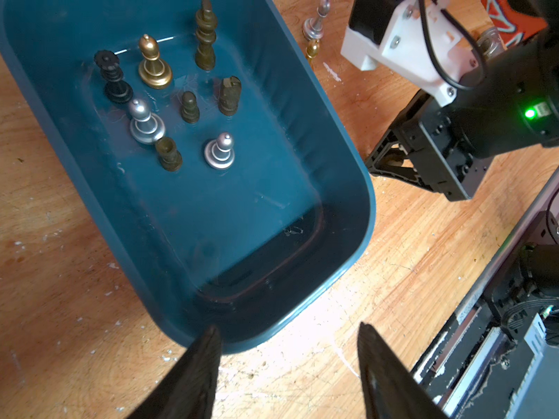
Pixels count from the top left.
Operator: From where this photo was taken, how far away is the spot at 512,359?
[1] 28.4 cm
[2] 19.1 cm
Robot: [1]
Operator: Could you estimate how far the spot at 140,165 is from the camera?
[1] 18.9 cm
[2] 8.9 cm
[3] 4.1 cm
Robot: [1]
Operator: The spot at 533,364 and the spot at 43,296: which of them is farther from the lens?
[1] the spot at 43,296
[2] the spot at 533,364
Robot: [2]
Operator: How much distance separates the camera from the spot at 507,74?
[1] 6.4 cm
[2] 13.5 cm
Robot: [2]
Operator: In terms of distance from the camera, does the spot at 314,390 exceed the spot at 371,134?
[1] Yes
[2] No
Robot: [2]
